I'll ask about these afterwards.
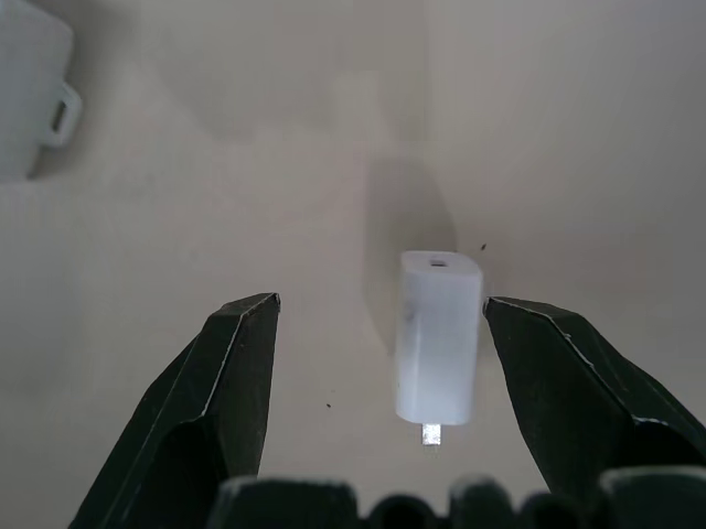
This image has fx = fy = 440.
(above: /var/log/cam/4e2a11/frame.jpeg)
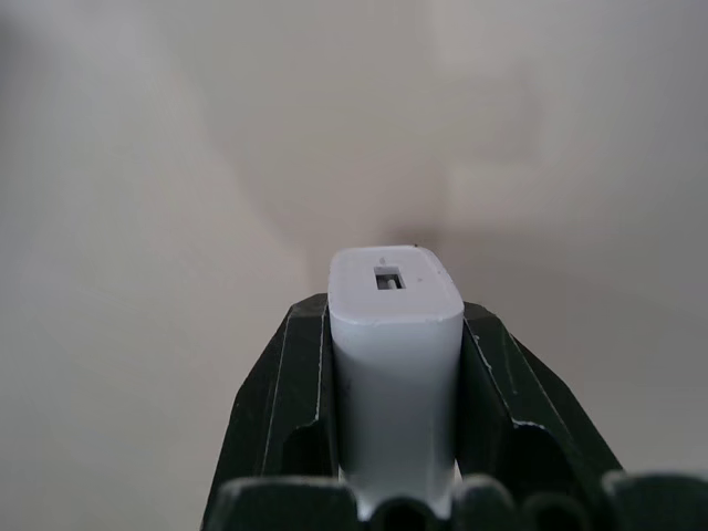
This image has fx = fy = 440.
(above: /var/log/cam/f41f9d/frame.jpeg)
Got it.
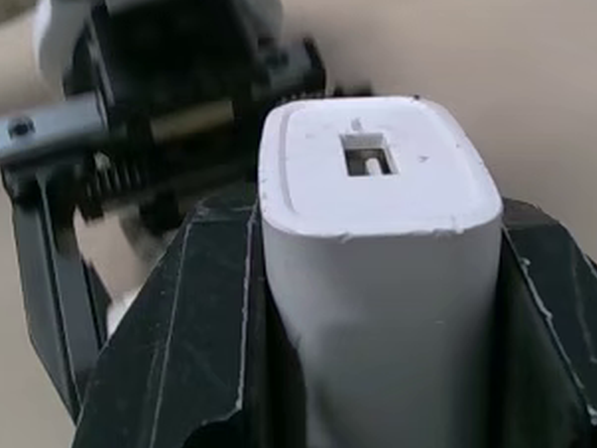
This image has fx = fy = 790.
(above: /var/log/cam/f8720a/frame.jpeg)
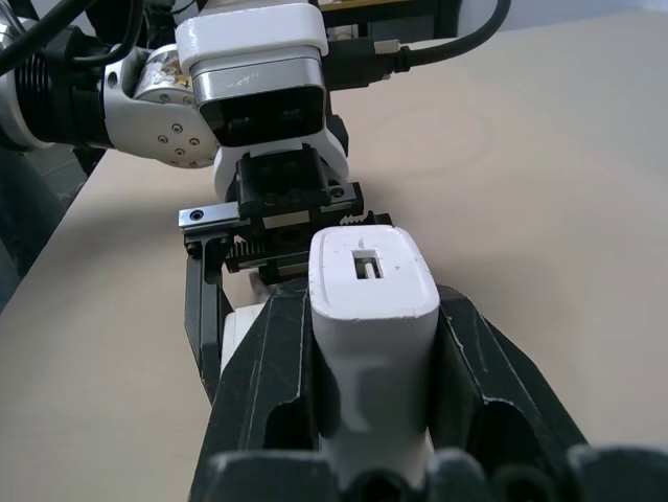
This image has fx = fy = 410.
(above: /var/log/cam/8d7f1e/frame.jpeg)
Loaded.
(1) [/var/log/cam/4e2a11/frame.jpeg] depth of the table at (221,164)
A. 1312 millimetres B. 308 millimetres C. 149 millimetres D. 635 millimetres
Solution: C. 149 millimetres
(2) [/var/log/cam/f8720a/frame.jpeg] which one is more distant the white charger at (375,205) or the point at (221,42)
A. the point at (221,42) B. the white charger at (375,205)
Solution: A. the point at (221,42)
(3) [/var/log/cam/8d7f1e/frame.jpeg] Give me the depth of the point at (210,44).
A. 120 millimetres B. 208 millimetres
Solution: A. 120 millimetres
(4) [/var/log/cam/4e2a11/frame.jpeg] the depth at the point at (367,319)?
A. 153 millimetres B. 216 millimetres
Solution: A. 153 millimetres
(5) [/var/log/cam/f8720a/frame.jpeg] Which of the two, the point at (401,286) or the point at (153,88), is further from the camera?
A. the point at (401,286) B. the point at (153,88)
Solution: B. the point at (153,88)
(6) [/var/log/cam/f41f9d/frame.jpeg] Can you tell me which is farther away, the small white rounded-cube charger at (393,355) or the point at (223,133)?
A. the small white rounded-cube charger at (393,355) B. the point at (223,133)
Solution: B. the point at (223,133)
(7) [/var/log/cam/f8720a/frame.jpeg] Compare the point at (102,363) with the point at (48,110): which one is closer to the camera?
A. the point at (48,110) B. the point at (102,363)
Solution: B. the point at (102,363)
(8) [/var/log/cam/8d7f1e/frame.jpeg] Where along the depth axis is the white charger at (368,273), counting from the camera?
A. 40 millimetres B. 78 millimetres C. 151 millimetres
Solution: B. 78 millimetres
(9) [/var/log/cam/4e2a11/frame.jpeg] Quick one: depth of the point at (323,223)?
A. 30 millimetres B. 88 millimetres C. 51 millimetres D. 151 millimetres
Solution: D. 151 millimetres
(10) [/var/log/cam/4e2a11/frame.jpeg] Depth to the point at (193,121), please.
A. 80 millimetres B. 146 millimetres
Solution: B. 146 millimetres
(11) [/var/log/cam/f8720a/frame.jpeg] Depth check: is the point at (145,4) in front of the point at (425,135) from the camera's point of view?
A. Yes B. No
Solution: B. No
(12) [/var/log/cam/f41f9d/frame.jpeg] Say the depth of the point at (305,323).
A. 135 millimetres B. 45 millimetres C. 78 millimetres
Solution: C. 78 millimetres
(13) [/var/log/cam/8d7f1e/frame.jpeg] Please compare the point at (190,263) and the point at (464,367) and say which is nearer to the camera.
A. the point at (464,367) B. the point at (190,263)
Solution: A. the point at (464,367)
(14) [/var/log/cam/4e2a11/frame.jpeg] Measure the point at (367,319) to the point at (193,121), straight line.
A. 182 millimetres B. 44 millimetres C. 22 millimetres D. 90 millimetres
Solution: D. 90 millimetres
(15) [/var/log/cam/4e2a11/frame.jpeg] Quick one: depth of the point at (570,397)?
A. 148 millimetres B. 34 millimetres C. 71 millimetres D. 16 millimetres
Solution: C. 71 millimetres
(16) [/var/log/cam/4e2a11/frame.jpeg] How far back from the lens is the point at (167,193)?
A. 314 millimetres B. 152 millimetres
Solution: B. 152 millimetres
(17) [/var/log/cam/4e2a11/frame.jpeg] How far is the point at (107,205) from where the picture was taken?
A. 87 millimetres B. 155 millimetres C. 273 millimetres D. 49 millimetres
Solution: B. 155 millimetres
